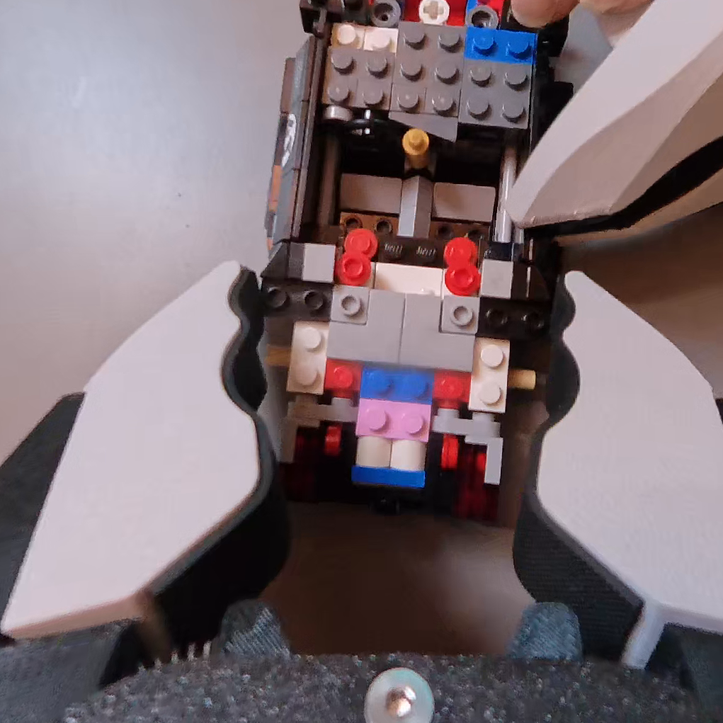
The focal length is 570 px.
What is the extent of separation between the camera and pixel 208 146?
154mm

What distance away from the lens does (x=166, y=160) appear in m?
0.155

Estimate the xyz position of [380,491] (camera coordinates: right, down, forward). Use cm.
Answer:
(0.5, 2.8, 12.9)

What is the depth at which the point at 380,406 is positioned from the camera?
0.125m

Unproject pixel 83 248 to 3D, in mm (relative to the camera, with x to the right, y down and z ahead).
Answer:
(-72, -31, 155)

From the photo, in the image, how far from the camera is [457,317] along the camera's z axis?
121 mm

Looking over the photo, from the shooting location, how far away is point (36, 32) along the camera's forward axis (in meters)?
0.160

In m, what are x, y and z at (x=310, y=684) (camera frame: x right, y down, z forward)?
(-0.004, 0.028, 0.054)

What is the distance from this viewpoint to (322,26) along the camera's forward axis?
128 mm

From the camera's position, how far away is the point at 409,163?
5.29 inches

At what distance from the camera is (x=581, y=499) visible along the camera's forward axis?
0.072 metres

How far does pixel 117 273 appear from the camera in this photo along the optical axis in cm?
15.4
